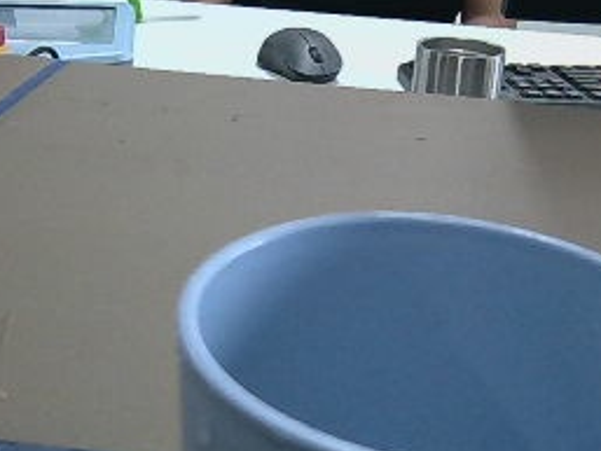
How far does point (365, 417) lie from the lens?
19.9 centimetres

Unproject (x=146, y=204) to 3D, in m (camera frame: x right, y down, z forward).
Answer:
(-0.067, -0.009, 0.467)

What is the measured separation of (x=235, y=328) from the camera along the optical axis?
0.569 ft

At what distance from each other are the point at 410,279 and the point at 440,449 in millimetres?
35

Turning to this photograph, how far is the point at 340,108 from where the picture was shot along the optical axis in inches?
24.29

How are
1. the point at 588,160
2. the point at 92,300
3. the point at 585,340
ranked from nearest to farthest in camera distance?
1. the point at 585,340
2. the point at 92,300
3. the point at 588,160

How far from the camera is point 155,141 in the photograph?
546mm

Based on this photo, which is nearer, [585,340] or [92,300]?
[585,340]

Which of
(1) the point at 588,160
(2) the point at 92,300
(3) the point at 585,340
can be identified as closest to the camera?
(3) the point at 585,340

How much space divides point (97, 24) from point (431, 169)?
63.3 centimetres

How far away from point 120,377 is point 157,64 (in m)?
0.766

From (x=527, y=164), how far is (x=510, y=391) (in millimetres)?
368

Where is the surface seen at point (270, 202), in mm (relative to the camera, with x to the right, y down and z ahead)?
(-13, -10, 479)

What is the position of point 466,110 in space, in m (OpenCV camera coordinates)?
(0.096, -0.066, 0.625)

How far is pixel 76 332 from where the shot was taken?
1.177 ft

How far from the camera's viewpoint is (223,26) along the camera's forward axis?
4.065 feet

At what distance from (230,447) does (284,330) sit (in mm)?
52

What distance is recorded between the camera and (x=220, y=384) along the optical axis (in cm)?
13.6

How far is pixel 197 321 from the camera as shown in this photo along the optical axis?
0.157m

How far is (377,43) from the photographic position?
47.80 inches

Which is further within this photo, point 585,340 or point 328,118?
point 328,118

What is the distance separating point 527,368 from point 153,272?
0.777 feet
